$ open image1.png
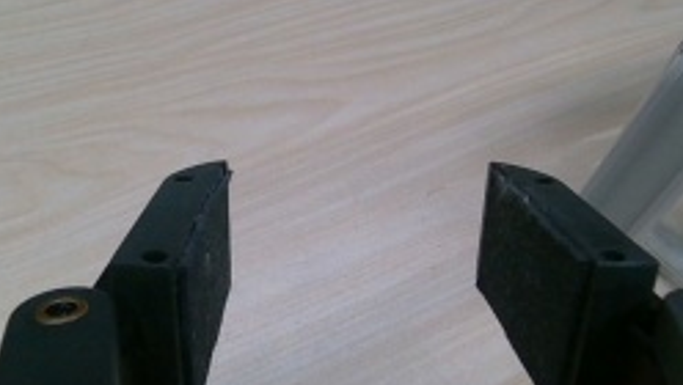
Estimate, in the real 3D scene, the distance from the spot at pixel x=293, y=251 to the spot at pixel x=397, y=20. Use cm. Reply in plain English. Roughly 15.5 centimetres in a straight line.
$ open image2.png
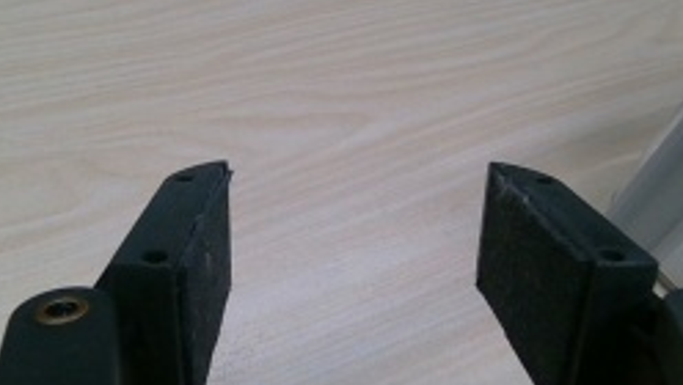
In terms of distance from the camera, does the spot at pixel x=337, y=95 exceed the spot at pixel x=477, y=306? yes
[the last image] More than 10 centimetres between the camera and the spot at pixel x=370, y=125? yes
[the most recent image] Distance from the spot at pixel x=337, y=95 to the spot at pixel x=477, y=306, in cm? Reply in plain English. Roughly 11.9 centimetres.
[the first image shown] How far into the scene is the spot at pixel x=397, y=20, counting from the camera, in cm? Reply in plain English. The camera is 30.7 centimetres from the spot at pixel x=397, y=20.
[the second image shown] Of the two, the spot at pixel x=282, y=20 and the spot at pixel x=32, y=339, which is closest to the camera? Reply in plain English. The spot at pixel x=32, y=339 is nearer the lens.
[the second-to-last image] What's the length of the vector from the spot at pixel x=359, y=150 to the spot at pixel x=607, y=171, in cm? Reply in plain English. approx 9.5 centimetres
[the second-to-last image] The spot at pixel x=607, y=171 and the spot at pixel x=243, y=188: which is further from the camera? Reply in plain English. The spot at pixel x=243, y=188 lies farther out.
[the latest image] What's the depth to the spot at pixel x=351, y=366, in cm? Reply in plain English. Its depth is about 18.6 centimetres.
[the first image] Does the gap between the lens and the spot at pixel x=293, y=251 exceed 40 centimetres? no
